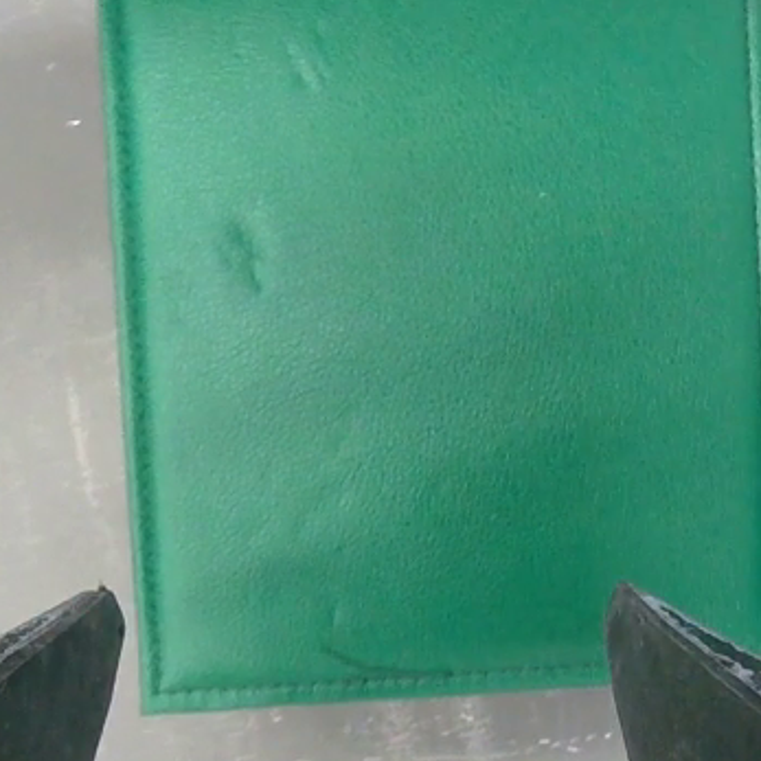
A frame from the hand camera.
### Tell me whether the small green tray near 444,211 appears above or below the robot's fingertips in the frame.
Above.

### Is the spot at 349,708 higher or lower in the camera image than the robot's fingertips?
Lower.

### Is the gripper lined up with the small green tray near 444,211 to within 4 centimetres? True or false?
True.

